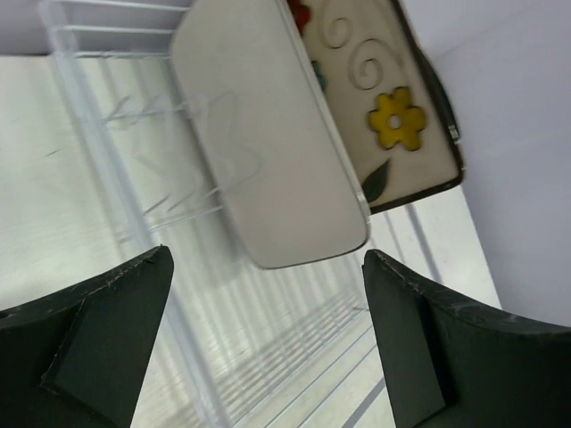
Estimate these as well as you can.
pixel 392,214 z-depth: 58.8 centimetres
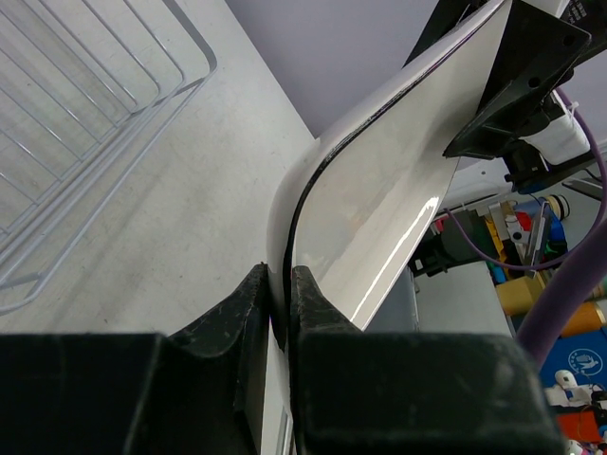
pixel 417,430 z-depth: 3.0 centimetres
